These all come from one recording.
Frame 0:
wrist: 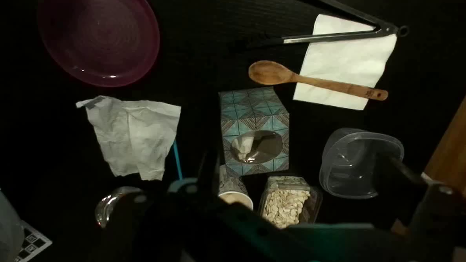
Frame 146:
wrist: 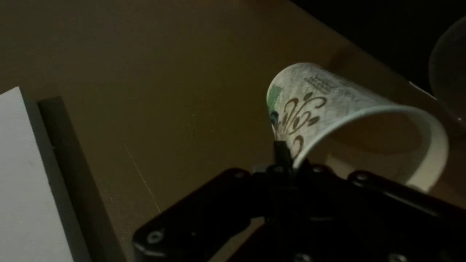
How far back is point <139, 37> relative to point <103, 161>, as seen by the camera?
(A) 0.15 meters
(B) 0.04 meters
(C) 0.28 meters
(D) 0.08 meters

A

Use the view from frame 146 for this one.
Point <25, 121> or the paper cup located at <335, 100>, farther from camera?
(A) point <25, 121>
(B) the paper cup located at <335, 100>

A

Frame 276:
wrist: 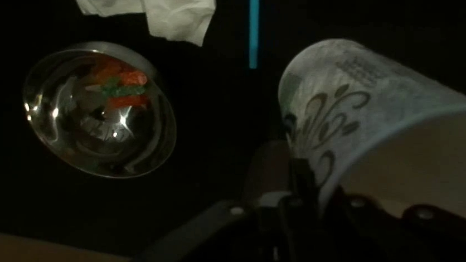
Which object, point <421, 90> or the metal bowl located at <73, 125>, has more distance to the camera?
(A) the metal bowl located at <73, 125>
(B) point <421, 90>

A

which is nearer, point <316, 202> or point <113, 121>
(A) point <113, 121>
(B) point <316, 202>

B

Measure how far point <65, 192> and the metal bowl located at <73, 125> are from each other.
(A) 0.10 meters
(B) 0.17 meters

B

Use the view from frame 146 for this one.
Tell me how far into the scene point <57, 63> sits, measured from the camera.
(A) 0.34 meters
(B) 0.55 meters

B

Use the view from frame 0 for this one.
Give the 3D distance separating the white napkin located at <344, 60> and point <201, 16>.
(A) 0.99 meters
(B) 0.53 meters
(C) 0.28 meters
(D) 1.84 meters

C

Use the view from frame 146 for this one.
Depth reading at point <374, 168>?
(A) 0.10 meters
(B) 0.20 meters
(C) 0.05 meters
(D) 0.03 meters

B

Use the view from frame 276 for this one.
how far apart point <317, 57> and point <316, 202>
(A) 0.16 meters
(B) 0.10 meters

B

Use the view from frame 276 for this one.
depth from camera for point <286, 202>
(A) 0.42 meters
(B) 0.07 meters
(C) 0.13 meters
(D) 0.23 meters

C

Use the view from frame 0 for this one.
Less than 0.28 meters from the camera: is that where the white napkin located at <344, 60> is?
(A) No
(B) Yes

A

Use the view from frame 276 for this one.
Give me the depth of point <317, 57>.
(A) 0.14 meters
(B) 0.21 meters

B

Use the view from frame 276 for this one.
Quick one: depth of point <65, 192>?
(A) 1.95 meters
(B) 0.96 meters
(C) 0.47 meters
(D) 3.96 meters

C

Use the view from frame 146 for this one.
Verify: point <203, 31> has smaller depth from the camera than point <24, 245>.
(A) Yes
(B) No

B

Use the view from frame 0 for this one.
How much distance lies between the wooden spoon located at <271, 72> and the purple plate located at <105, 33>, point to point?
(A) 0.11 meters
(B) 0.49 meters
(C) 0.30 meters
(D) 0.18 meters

C

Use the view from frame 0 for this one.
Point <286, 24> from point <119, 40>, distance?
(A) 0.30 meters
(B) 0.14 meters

A

